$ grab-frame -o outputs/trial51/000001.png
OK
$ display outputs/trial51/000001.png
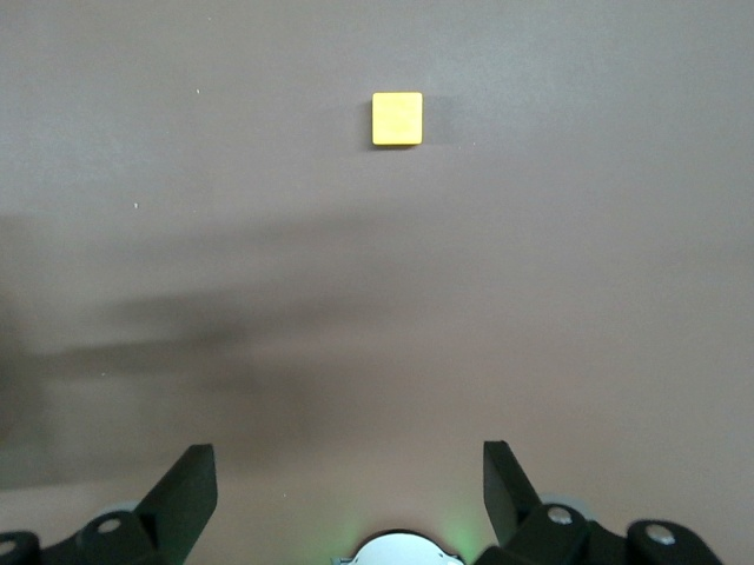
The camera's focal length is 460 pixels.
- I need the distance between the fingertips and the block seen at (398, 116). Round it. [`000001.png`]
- 0.38 metres.
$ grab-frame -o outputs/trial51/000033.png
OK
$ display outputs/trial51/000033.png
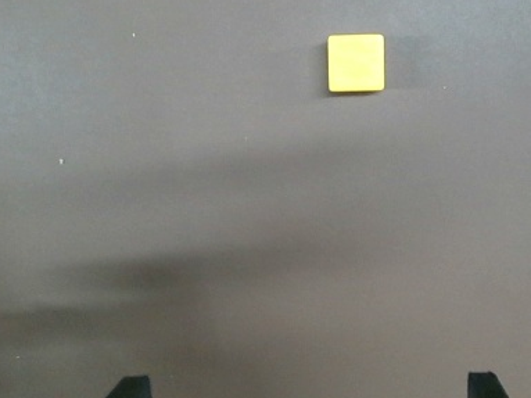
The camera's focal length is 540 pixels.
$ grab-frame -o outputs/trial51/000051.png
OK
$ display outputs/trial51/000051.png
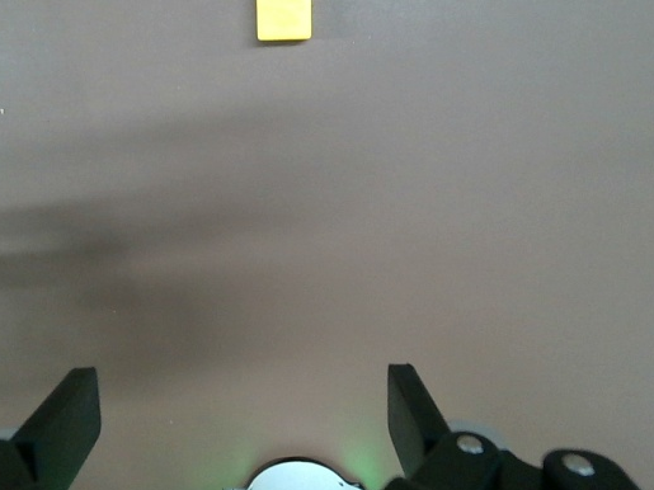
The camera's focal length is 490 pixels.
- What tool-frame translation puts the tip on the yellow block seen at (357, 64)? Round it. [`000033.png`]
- 0.02 metres to the right, 0.13 metres up, 0.34 metres forward.
